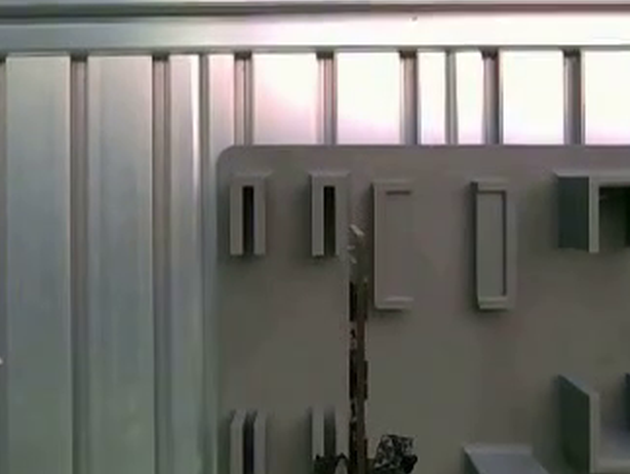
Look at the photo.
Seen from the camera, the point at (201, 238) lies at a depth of 36.7 cm.
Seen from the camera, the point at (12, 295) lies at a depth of 36.8 cm.
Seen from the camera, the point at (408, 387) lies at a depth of 36.9 cm.
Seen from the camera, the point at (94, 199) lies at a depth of 36.5 cm.
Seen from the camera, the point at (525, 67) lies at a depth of 36.5 cm.
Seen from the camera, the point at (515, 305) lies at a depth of 36.6 cm.
